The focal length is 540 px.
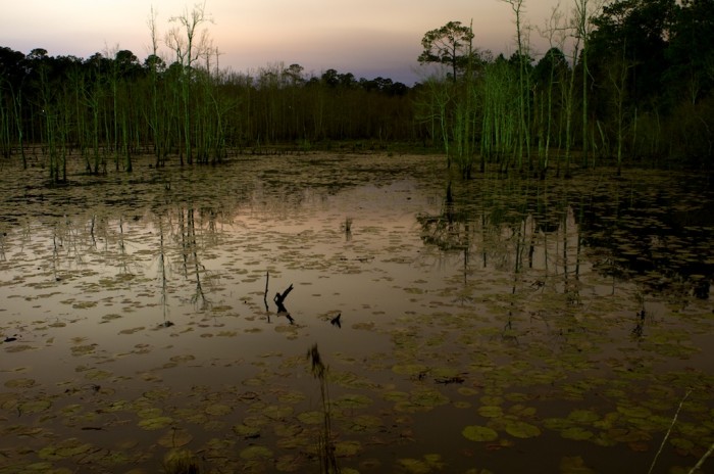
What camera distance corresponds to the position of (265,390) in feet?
17.7

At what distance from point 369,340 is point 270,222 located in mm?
9370

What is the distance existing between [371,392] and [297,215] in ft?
39.4

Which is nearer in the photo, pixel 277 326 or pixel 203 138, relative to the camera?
pixel 277 326

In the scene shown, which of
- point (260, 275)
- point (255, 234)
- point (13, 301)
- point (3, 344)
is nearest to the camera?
point (3, 344)

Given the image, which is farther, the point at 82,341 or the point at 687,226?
the point at 687,226

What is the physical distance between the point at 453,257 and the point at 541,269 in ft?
5.80

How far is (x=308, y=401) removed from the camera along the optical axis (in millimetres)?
5180

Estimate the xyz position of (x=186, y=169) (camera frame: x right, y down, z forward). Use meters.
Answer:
(-11.51, -4.57, 36.28)

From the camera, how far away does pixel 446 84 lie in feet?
110

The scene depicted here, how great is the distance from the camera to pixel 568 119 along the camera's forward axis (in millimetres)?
29406

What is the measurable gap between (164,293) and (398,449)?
5531 mm

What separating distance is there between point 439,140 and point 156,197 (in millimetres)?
45807

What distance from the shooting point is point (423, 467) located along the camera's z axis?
4121 mm

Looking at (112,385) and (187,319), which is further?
(187,319)

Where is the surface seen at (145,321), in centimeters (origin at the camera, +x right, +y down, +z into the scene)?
(-291, 116, 740)

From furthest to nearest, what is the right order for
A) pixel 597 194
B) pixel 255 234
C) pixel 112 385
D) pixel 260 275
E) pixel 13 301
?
pixel 597 194 → pixel 255 234 → pixel 260 275 → pixel 13 301 → pixel 112 385

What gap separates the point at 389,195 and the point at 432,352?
53.0 feet

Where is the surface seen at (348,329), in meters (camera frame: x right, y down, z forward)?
(-0.12, 1.23, 7.16)

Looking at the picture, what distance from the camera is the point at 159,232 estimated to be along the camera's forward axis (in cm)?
1385

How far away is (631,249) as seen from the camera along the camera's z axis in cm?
1171

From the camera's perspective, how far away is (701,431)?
4.50 meters

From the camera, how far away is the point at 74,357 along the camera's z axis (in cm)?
624
